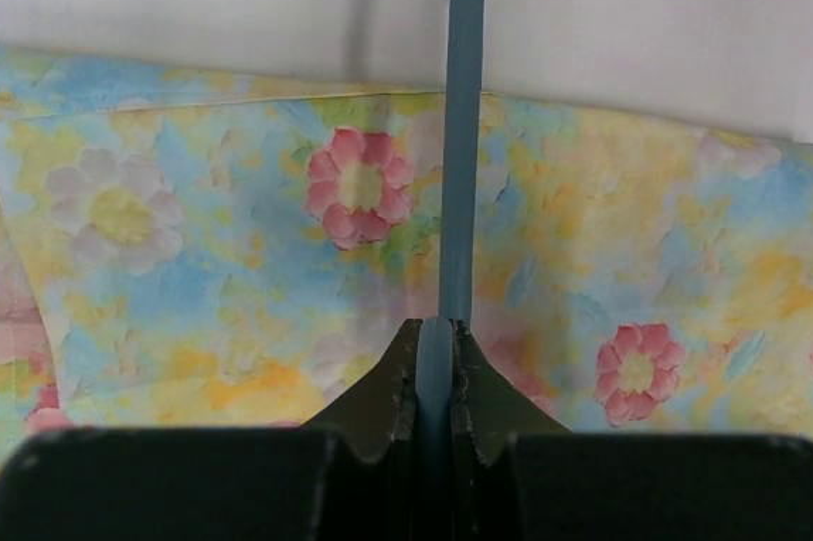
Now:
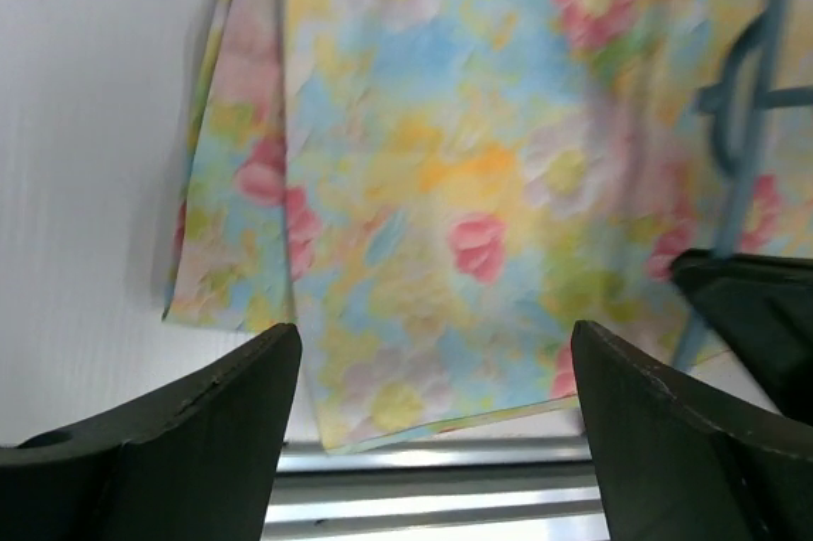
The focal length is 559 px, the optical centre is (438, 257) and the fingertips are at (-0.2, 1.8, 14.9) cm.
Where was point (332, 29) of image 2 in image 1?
[78, 283]
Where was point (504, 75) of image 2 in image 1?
[268, 293]
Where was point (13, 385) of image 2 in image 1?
out of view
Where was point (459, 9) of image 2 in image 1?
[203, 238]
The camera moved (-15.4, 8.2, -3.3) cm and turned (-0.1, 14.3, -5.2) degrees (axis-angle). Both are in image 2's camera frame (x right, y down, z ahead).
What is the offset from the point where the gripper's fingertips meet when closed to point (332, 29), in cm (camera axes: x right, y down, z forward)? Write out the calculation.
Same point in image 1: (78, 283)
Lens distortion: small
Corrected for the turn = (78, 283) rotated by (0.1, -14.3, 5.2) degrees = (-164, 240)
Shift in x = -164 - 332 = -496 px
Pixels from centre = -164 - 438 = -602 px
Depth = (focal length · move right - pixels from centre · move ahead) / shift = (559 · (-15.4) - (-602) · (-3.3)) / (-496) = (-8608.6 - 1986.6) / (-496) = -10595.2 / (-496) = 21.4 cm
Right of the camera = (x - centre x) · depth / focal length = (332 - 438) · 21.4 / 559 = -4.1 cm
Down from the camera = (y - centre y) · depth / focal length = (29 - 257) · 21.4 / 559 = -8.7 cm
Offset = (right, down, depth) - fingertips = (-4.1, -8.7, 21.4) - (-0.2, 1.8, 14.9) = (-3.9, -10.5, 6.5) cm
Between the fingers? no
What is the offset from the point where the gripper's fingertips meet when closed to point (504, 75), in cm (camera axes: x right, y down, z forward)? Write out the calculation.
Same point in image 1: (268, 293)
Lens distortion: small
Corrected for the turn = (268, 293) rotated by (0.1, -14.3, 5.2) degrees = (96, 272)
Shift in x = 96 - 504 = -408 px
Pixels from centre = 96 - 438 = -342 px
Depth = (focal length · move right - pixels from centre · move ahead) / shift = (559 · (-15.4) - (-342) · (-3.3)) / (-408) = (-8608.6 - 1128.6) / (-408) = -9737.2 / (-408) = 23.9 cm
Right of the camera = (x - centre x) · depth / focal length = (504 - 438) · 23.9 / 559 = 2.8 cm
Down from the camera = (y - centre y) · depth / focal length = (75 - 257) · 23.9 / 559 = -7.8 cm
Offset = (right, down, depth) - fingertips = (2.8, -7.8, 23.9) - (-0.2, 1.8, 14.9) = (3.0, -9.6, 9.0) cm
Between the fingers? no
